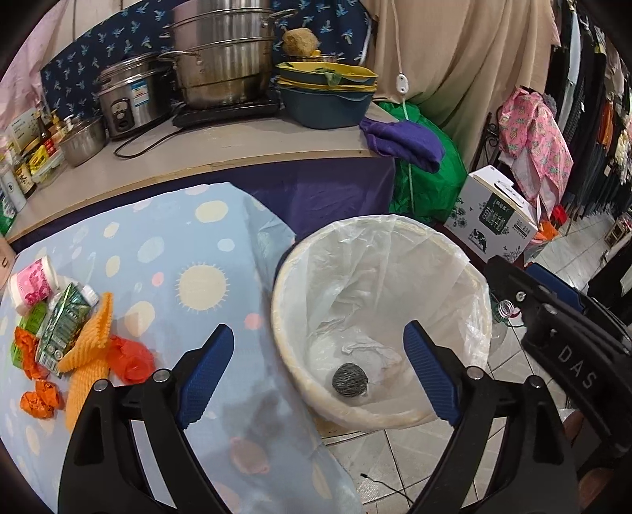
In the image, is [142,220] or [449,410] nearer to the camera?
[449,410]

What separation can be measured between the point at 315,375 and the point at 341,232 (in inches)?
10.78

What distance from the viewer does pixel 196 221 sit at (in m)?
0.328

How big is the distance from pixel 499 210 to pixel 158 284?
2.606ft

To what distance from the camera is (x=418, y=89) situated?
0.674 m

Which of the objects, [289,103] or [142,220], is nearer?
[142,220]

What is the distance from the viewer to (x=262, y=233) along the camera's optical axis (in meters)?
0.446

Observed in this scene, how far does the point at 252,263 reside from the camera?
0.299m

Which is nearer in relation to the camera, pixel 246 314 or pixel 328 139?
pixel 246 314

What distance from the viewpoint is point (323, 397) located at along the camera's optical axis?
17.4 cm

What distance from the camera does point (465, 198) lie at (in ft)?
2.058

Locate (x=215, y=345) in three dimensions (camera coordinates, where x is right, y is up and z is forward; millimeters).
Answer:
(-43, -38, 92)

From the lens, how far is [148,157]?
1.345 feet

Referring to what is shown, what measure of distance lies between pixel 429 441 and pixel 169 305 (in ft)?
3.308

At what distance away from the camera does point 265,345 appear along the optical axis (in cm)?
23.1

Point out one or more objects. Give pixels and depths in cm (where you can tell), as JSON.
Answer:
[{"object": "counter", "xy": [245, 146], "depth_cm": 42.1}, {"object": "bag-lined trash bin", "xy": [284, 285], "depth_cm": 24.4}, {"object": "purple cloth", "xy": [403, 142], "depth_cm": 41.9}, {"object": "rice cooker", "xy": [126, 99]}, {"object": "blue spotted tablecloth", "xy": [166, 253], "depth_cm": 28.3}, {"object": "green carton", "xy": [59, 324]}]

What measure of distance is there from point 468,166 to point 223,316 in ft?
3.599

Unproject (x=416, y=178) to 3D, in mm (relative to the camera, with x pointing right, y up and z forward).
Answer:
(287, 224, 633)
